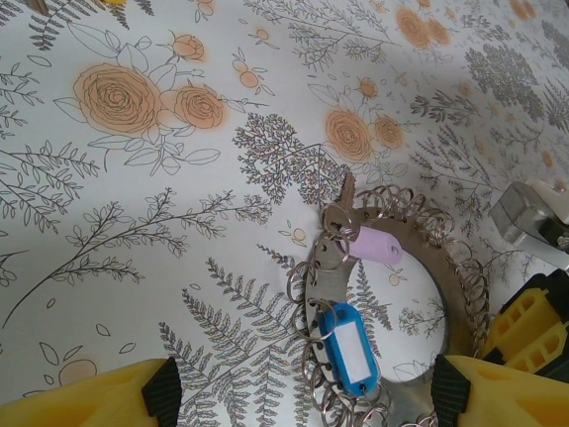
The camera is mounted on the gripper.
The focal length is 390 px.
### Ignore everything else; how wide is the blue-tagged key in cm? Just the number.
2.2

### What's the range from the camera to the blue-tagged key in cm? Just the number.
20.2

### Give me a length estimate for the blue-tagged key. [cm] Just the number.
4.8

